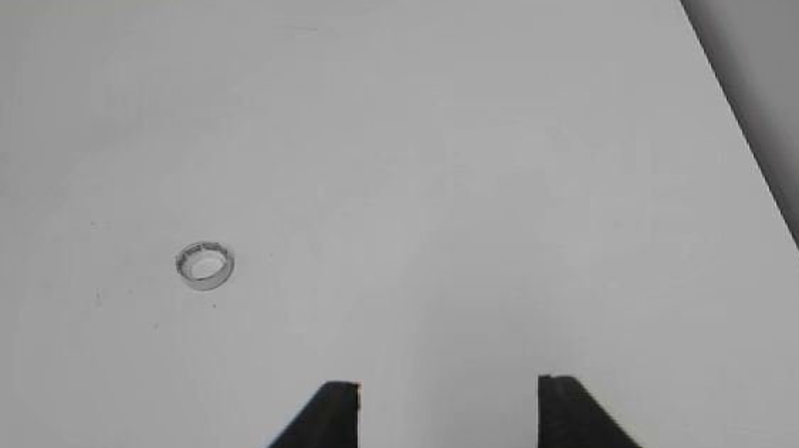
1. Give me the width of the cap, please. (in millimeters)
34
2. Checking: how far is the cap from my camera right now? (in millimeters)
426
